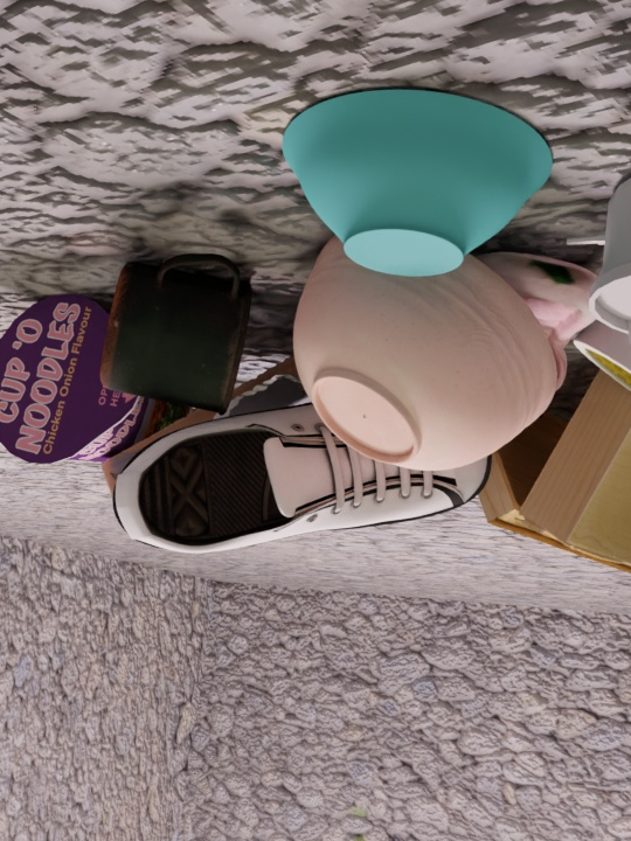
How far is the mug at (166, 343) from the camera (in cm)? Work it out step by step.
Edge pixels: (197, 254), (168, 402)
True size parallel to the image plane ≈ 9.4 cm
Size in the image = sqrt((197 - 168)^2 + (402 - 254)^2) = 151 px
Focal length ≈ 1070 px
Distance from the camera = focal length * true size / size in the image = 1070 * 9.4 / 151 = 66.6 cm
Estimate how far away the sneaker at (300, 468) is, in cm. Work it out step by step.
Edge pixels: (116, 518), (486, 459)
True size parallel to the image plane ≈ 23.2 cm
Size in the image = sqrt((486 - 116)^2 + (518 - 459)^2) = 375 px
Distance from the camera = focal length * true size / size in the image = 1070 * 23.2 / 375 = 66.2 cm
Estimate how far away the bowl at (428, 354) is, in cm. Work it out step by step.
Edge pixels: (293, 357), (565, 359)
True size parallel to the image plane ≈ 14.8 cm
Size in the image = sqrt((565 - 293)^2 + (359 - 357)^2) = 272 px
Distance from the camera = focal length * true size / size in the image = 1070 * 14.8 / 272 = 58.2 cm
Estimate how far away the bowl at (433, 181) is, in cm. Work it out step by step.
Edge pixels: (284, 158), (552, 158)
True size parallel to the image plane ≈ 12.1 cm
Size in the image = 552 - 284 = 268 px
Distance from the camera = focal length * true size / size in the image = 1070 * 12.1 / 268 = 48.3 cm
